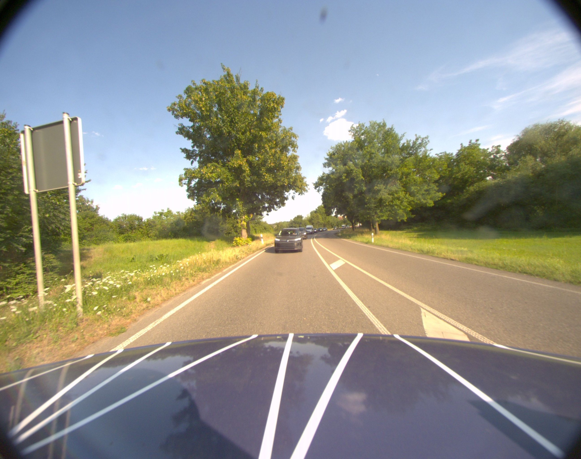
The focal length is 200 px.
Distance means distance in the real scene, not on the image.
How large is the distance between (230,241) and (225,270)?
43.8 feet

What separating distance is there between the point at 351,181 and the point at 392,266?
26.0 metres

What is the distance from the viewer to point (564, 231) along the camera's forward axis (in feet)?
74.7

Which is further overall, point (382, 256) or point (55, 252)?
point (382, 256)

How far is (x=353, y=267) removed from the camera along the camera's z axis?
27.1 feet

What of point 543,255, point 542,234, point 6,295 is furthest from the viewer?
point 542,234

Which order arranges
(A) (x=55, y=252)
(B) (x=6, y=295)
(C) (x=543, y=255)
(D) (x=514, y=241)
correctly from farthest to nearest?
(D) (x=514, y=241) > (C) (x=543, y=255) > (A) (x=55, y=252) > (B) (x=6, y=295)

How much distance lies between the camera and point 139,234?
26.0 metres

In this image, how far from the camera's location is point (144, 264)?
10.2 m

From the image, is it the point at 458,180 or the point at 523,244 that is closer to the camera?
the point at 523,244

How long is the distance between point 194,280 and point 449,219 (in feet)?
188

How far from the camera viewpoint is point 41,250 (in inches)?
262

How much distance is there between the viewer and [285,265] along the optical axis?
9.44m

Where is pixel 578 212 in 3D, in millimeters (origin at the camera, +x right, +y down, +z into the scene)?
(31797, -2155, 22592)

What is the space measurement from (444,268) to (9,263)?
43.5ft

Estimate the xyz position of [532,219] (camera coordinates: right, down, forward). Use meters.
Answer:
(31.17, -1.52, 26.44)

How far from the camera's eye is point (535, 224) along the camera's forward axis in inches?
1033

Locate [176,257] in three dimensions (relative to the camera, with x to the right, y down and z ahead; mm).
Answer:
(-6234, 1415, 11084)

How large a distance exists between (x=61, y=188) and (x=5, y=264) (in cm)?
406

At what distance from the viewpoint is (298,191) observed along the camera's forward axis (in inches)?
712

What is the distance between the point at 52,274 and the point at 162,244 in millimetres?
10240

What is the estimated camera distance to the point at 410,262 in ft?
30.4

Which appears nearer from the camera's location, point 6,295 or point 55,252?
point 6,295
